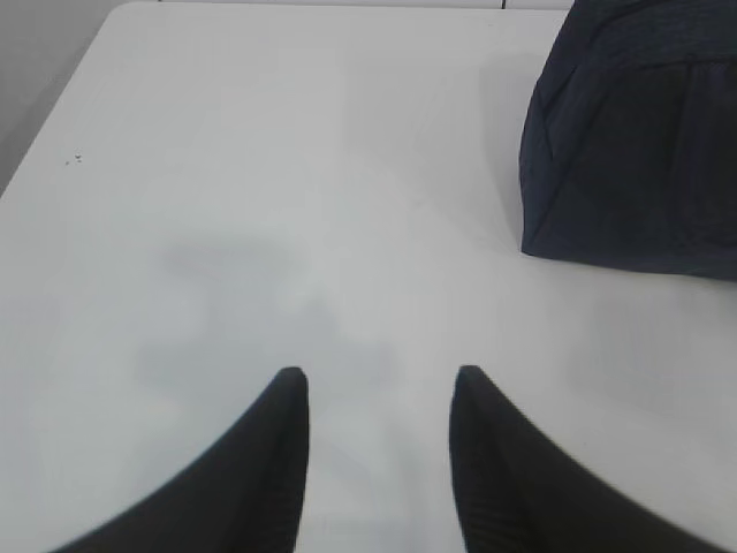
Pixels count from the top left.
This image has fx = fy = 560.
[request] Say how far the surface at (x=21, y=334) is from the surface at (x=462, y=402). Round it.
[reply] 13 in.
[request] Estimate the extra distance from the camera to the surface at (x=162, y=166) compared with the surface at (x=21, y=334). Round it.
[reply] 4 in.
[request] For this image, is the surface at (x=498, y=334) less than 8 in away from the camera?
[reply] No.
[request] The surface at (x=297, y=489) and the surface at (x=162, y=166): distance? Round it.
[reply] 15 in.
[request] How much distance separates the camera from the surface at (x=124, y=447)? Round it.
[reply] 12 in.
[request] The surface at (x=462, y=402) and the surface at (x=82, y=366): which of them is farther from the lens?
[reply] The surface at (x=82, y=366).
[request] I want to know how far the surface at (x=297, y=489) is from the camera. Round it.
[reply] 4 in.
